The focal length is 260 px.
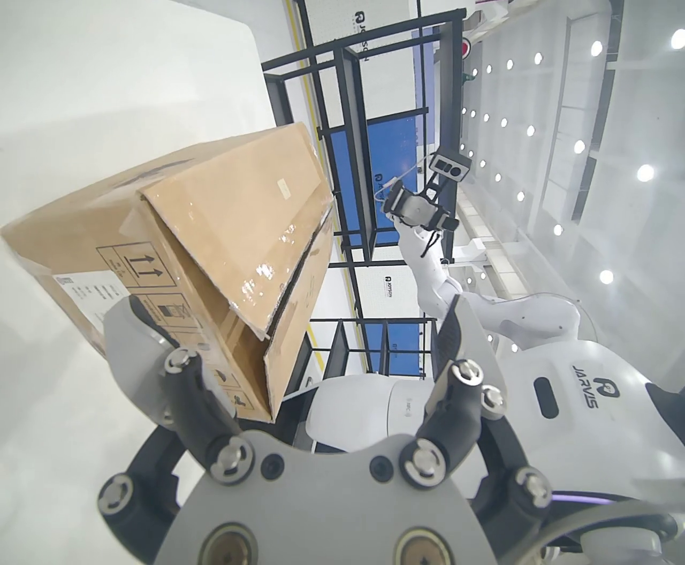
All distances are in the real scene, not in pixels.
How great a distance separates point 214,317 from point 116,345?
0.353 feet

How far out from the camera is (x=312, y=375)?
237.8 centimetres

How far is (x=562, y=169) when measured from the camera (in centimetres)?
477.0

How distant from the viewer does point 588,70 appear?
394.4 cm

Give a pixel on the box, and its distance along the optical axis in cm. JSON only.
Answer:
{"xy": [213, 214], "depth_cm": 17.0}

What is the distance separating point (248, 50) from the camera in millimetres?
506

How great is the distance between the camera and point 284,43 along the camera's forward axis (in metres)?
1.982

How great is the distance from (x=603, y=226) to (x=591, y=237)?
1.058 feet

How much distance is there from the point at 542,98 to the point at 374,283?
5359 mm

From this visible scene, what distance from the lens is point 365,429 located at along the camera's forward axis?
1.657 ft

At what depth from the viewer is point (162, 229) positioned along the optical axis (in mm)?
142

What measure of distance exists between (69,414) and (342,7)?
3086mm

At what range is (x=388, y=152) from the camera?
2.636 m

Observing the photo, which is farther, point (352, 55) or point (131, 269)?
point (352, 55)

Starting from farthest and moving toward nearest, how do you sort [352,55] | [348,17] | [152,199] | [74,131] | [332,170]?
1. [332,170]
2. [348,17]
3. [352,55]
4. [74,131]
5. [152,199]

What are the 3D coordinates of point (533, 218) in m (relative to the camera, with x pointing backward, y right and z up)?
(-5.344, 4.471, 1.497)

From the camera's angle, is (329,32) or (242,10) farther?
(329,32)

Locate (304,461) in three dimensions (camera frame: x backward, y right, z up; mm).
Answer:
(-60, -5, -42)
